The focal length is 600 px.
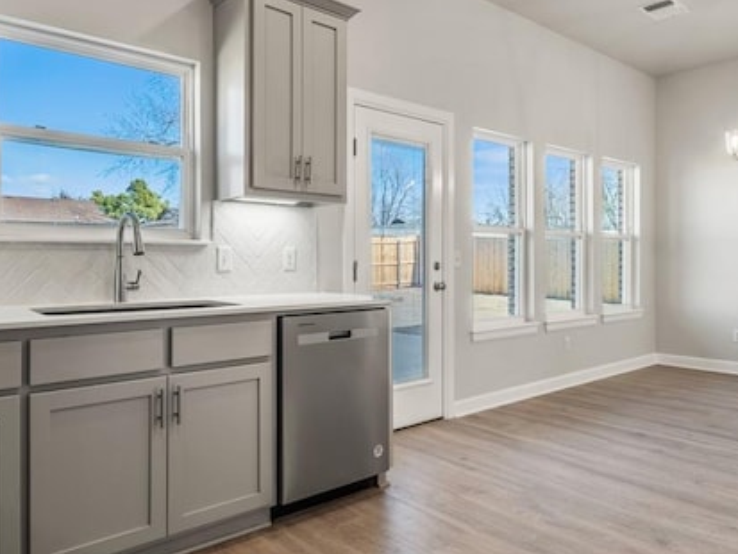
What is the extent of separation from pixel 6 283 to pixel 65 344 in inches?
24.6

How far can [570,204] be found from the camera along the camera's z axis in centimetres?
577

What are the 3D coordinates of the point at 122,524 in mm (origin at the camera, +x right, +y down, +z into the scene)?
(-883, 881, 2119)

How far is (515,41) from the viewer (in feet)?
16.0

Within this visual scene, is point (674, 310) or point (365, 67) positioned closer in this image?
point (365, 67)

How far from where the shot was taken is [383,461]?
9.96ft

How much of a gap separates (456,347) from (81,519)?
114 inches

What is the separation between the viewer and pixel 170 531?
224 cm

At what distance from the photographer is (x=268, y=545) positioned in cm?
245

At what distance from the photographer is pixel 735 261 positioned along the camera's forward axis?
626 centimetres

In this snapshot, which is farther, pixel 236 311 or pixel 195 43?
pixel 195 43

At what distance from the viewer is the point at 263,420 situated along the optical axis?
2.53 meters

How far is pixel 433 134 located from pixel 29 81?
8.47 feet

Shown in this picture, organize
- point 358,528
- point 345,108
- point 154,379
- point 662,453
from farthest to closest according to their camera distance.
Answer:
1. point 662,453
2. point 345,108
3. point 358,528
4. point 154,379

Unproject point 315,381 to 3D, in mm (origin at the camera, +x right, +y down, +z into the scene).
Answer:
(-248, 472, 2720)

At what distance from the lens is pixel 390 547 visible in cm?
245

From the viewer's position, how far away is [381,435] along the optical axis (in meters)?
3.02

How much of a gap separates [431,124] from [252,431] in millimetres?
2577

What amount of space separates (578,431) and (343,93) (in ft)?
8.89

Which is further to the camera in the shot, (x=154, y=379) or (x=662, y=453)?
(x=662, y=453)

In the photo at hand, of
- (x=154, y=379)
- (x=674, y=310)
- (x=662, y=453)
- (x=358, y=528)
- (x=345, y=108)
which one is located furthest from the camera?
(x=674, y=310)

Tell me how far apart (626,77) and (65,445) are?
6.23 m

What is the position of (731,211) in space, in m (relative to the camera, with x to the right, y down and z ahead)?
(3.68, -0.67, 6.26)
